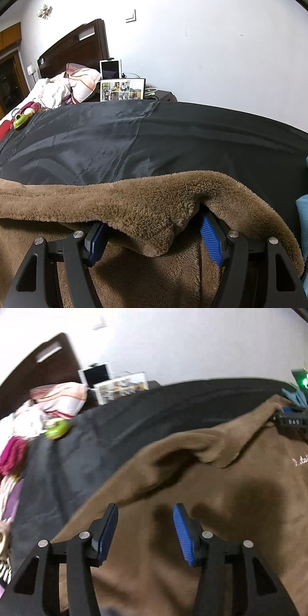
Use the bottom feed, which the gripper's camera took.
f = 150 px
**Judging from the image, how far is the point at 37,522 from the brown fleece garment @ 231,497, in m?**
0.313 metres.

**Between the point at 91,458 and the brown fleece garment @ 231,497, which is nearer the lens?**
The brown fleece garment @ 231,497.

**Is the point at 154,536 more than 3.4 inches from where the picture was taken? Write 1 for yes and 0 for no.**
1

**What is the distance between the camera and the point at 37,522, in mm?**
183 millimetres.

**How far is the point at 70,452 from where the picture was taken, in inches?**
11.0 inches.

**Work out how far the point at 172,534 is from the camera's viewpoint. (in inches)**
5.5 inches.

